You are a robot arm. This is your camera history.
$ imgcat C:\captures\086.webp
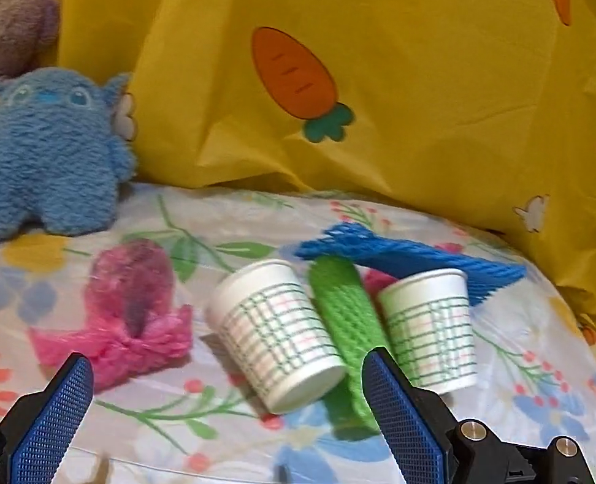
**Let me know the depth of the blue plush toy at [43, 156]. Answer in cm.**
27.4

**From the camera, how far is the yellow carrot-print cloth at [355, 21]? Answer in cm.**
38.2

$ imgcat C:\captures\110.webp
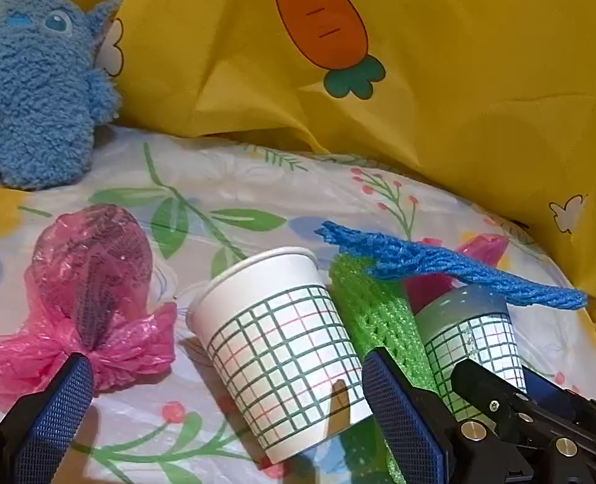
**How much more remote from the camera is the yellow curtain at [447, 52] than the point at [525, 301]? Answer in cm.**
15.3

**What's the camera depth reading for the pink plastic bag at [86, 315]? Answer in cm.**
12.2

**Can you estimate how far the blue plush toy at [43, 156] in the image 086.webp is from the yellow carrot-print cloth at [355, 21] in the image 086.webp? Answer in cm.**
36.6

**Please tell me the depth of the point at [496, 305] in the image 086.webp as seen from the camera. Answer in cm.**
36.2

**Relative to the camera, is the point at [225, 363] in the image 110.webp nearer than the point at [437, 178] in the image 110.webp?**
Yes

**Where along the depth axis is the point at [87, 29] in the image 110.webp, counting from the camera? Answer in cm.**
25.7

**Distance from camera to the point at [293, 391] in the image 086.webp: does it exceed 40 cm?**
No

